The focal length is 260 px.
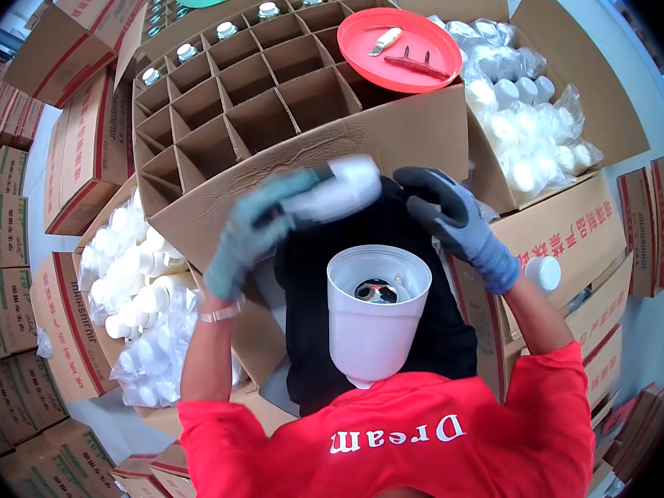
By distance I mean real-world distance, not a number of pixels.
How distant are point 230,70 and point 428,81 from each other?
1.299ft

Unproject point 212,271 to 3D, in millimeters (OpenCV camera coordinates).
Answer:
(-138, 26, 272)

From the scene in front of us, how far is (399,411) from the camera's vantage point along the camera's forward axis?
0.307 m

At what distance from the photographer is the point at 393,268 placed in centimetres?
34.7

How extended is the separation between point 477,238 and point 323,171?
0.181 metres

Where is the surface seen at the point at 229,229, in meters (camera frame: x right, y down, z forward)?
(-0.112, -0.021, 0.263)

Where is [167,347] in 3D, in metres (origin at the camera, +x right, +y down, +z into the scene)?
(-0.449, 0.275, 0.554)

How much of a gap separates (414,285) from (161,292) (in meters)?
0.655

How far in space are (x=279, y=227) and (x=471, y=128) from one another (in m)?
0.578

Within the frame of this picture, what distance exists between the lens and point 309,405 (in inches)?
17.16

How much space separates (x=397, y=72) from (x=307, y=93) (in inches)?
7.03

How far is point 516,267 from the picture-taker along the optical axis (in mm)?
237

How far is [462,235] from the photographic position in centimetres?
24.4

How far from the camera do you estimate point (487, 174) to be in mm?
538

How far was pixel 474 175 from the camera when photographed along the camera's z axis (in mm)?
603

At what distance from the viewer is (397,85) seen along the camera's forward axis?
35.8cm

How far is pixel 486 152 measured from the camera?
0.515m

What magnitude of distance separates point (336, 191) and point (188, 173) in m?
0.338
